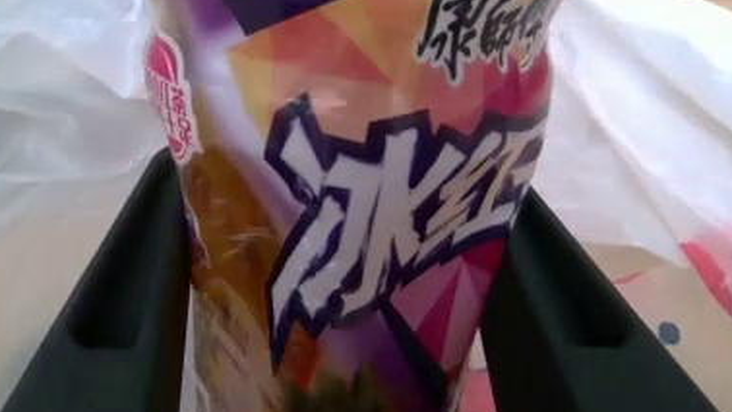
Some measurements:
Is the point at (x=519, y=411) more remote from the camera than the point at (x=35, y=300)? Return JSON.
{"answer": false}
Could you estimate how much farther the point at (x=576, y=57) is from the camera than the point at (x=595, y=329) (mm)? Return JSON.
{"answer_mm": 95}
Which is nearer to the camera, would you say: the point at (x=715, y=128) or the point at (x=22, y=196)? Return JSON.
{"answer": "point at (x=22, y=196)"}
